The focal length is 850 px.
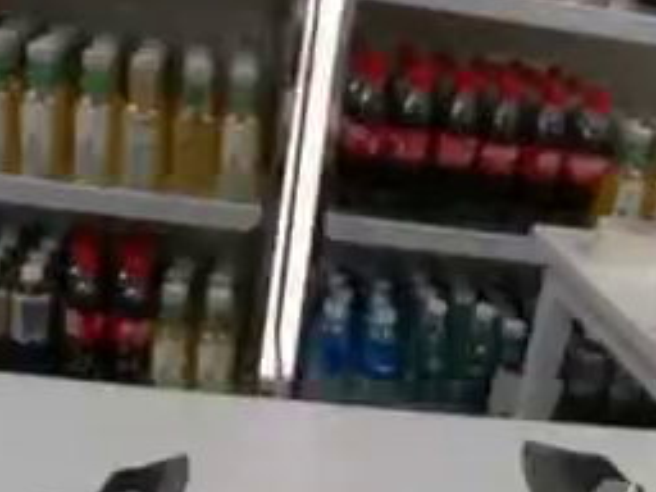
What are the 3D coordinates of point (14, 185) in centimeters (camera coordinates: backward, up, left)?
(-124.0, 8.6, 45.5)

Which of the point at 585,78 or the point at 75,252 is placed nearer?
the point at 75,252

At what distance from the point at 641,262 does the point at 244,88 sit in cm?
61.0

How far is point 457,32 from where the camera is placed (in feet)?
5.155

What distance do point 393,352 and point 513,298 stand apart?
0.265m

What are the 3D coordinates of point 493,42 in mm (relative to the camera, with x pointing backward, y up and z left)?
(-1589, 375, -307)

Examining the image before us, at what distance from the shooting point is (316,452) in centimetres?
51.4

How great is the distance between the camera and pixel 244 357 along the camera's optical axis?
1.347m

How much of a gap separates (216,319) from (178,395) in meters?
0.790

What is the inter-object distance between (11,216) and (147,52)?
425 millimetres

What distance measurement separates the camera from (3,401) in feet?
1.699

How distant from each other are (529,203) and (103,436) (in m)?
0.988

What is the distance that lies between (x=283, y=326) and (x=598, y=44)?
2.777 ft

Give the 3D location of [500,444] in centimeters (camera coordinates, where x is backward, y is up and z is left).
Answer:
(-55.7, -13.2, -11.5)

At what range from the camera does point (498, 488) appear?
0.507 metres

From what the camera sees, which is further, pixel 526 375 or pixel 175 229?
pixel 175 229

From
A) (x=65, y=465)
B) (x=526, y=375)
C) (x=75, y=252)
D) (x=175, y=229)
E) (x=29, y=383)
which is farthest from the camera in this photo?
(x=175, y=229)

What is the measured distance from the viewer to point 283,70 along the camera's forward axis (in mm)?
1168

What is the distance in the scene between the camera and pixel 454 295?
1.425 m

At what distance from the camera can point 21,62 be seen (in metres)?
1.273

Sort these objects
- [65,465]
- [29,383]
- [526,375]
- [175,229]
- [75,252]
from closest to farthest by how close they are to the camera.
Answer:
[65,465], [29,383], [526,375], [75,252], [175,229]

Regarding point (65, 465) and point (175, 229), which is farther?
point (175, 229)

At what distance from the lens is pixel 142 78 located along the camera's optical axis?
1246mm
